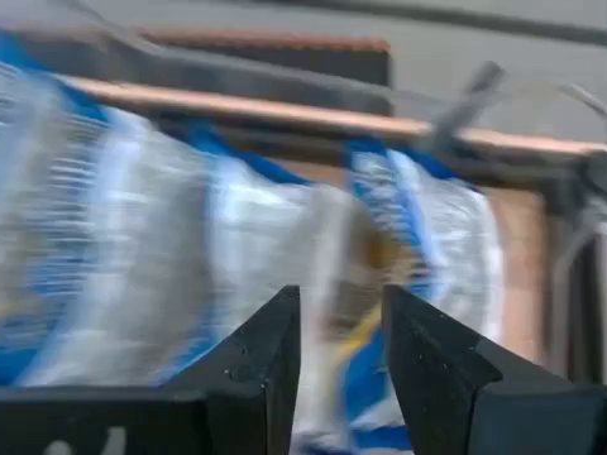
> Which way is the blue-and-white noodle packets @ (158, 240), left or right of the gripper jaws? Use a full sentence.
The side of the gripper that the blue-and-white noodle packets @ (158, 240) is on is the left.
> How far does the arm still need to advance before the fingertips are even with the blue-and-white noodle packets @ (158, 240) in cm? Use a full sentence.
The approach-axis offset between the TCP and the blue-and-white noodle packets @ (158, 240) is 6.0 centimetres.
